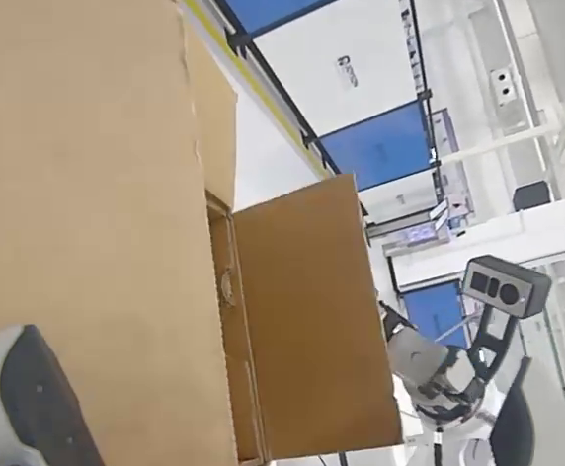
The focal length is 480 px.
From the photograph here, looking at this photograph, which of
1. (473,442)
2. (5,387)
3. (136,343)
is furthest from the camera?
(473,442)

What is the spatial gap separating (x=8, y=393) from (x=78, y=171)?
10.6 cm

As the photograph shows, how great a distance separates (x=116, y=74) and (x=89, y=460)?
142mm

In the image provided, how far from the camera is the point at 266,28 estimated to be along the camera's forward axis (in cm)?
323.4

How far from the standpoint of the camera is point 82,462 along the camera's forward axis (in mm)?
92

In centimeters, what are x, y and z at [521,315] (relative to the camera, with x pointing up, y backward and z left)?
(-6.6, -38.0, -19.6)

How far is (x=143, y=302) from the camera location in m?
0.161

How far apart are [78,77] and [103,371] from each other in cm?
10.8

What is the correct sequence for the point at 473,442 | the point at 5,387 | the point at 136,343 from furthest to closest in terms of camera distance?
1. the point at 473,442
2. the point at 136,343
3. the point at 5,387

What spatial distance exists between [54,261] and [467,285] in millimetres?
352

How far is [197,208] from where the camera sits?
0.579 ft

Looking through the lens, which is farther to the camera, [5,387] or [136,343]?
[136,343]

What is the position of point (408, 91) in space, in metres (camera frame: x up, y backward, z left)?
(1.101, -4.031, -0.995)

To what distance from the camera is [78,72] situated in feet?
0.609

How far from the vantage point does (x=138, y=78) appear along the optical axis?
0.622ft

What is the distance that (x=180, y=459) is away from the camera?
0.143 m

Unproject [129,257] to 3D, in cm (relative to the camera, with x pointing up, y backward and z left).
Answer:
(-0.8, -16.5, 5.3)

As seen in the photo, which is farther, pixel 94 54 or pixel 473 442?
pixel 473 442

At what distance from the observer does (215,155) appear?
439 millimetres

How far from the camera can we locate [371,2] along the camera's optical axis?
10.413 ft

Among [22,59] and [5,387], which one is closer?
[5,387]

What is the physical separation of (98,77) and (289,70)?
358.9 cm
